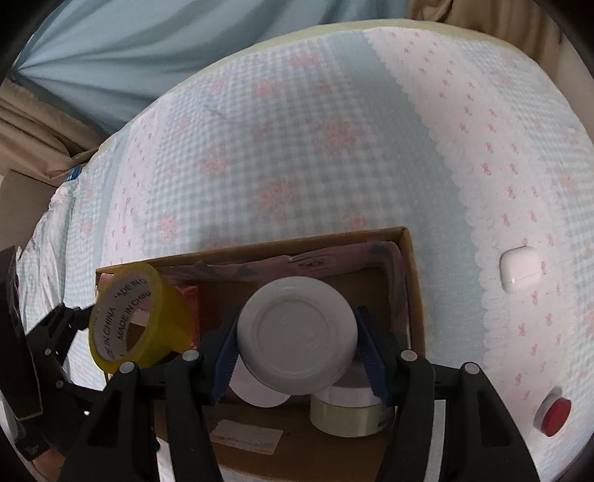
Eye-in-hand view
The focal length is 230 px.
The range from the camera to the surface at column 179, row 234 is 27 centimeters.
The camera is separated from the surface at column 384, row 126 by 21 centimeters.
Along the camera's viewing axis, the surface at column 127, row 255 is 30 centimeters out.
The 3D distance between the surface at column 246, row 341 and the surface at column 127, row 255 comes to 33 centimeters.
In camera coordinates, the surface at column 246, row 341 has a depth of 9 centimeters.
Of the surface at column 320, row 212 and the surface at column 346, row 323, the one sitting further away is the surface at column 320, row 212.
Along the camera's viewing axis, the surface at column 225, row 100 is 30 centimeters out.
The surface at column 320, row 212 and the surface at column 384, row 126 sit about 13 centimeters from each other.
